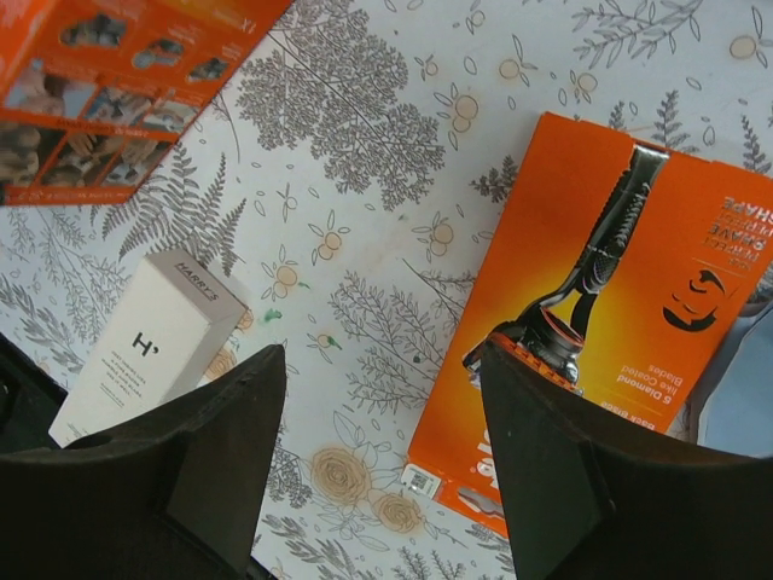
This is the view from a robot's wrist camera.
Question: Is a 0.034 meters forward movement of the gripper going to overshoot the white box seen at x=175, y=314 with the fingertips?
Answer: no

Question: Which direction, right or left, gets the orange pack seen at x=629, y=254 over to the white box seen at x=175, y=314?
Answer: left

